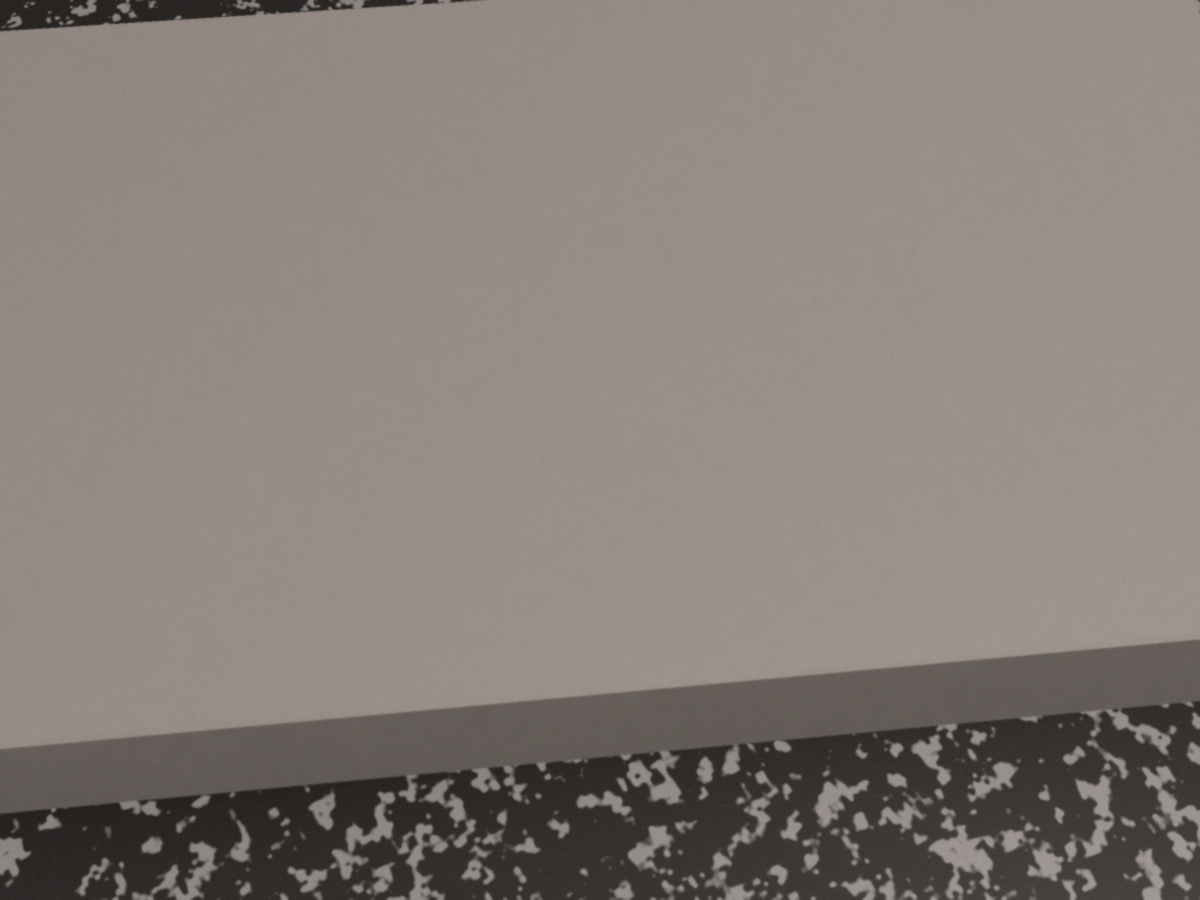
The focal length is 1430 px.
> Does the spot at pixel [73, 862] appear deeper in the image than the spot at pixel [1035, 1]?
no
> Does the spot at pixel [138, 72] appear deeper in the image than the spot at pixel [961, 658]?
yes
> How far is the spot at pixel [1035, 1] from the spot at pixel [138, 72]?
About 0.183 meters apart.
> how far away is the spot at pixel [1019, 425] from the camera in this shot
The spot at pixel [1019, 425] sits about 0.243 meters away.
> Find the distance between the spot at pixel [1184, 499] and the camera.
It's 0.235 meters away.
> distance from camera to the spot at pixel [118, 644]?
It's about 0.221 meters away.
